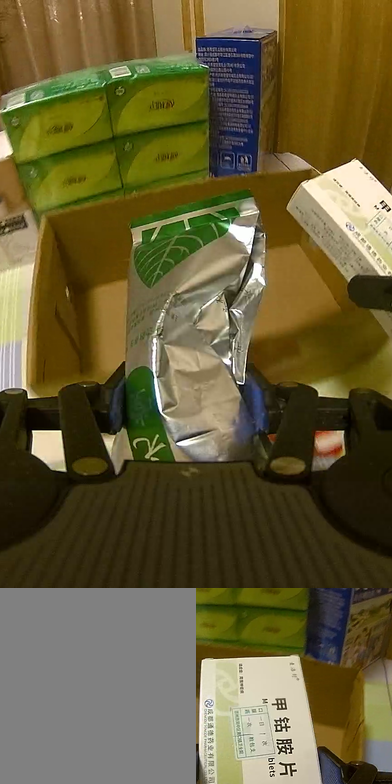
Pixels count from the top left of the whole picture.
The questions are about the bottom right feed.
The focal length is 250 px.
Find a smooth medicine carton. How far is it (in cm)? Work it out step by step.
Pixel: (256, 726)
Endpoints: (199, 742), (315, 740)
Size in pixels = √((315 - 199)² + (742 - 740)²) = 116 px
True size ≈ 6.4 cm
Distance = focal length × true size / size in pixels = 250 × 6.4 / 116 = 13.8 cm
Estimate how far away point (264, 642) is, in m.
0.497
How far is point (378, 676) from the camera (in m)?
0.556
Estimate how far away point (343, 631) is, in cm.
43.2
